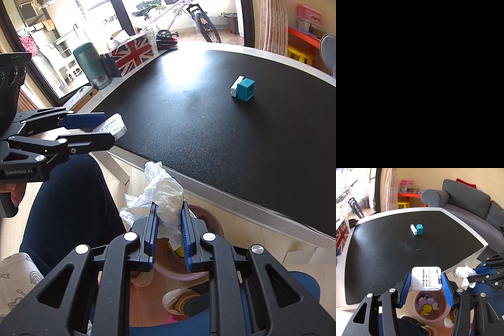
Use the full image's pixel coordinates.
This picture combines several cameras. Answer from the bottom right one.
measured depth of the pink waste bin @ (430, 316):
42.2 centimetres.
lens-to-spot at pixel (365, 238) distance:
28.2 centimetres.
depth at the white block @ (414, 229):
31.0 centimetres.
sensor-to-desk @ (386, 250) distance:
24.9 centimetres.
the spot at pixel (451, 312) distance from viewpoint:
39.4 centimetres.
